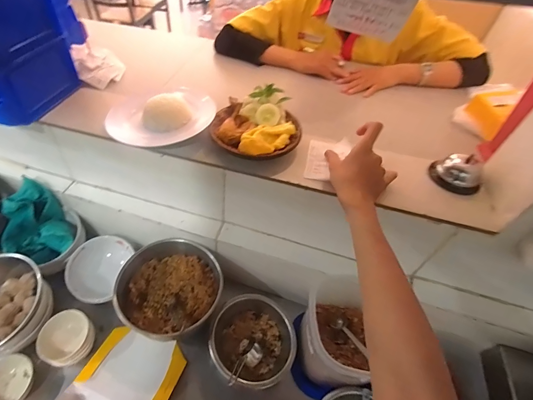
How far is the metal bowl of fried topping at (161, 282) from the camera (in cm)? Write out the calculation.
Edge pixels: (113, 289), (222, 289)
True size ≈ 24.3 cm
Size in the image = 222 − 113 = 109 px
Focal length ≈ 300 px
Distance from the camera = focal length × true size / size in the image = 300 × 24.3 / 109 = 66.9 cm
